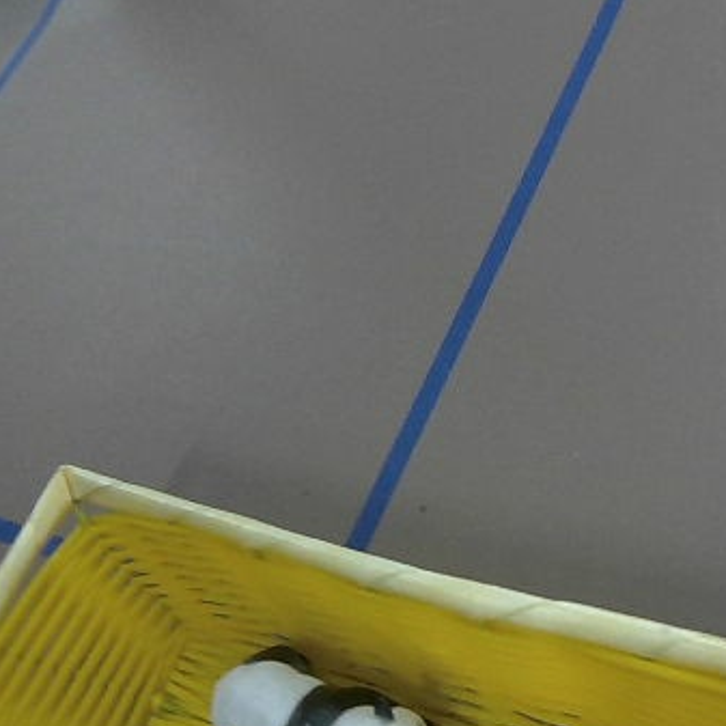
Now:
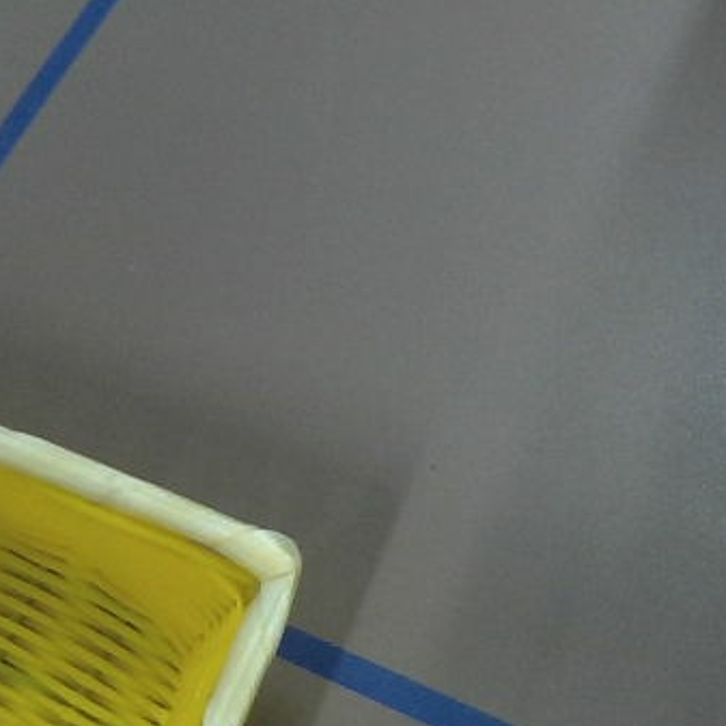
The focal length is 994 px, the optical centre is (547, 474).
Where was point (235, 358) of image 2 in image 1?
[688, 521]
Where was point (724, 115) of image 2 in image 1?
out of view
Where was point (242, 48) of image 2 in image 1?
[636, 247]
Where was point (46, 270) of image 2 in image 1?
[498, 468]
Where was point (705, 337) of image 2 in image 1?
out of view
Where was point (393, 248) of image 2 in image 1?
out of view
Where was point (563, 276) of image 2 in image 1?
out of view
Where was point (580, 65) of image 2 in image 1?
out of view
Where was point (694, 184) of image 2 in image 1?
out of view
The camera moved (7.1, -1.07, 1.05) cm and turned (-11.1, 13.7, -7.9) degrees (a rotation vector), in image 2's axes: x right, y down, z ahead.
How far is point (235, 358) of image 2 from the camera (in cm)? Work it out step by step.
Match in image 1: (688, 521)
Lens distortion: small
Corrected for the turn = (688, 521) rotated by (11.1, -13.7, 7.9) degrees = (455, 330)
Parallax in x = 455 - 235 = 220 px
Pixels from centre = 455 - 547 = -92 px
Depth = (focal length · move right - pixels from centre · move ahead) / parallax = (994 · 7.1 - (-92) · 1.05) / 220 = (7057.4 - (-96.6)) / 220 = 7154 / 220 = 32.5 cm
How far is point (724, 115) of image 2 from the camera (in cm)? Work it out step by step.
Match in image 1: out of view, so can't triangulate
Depth ≈ 34.6 cm
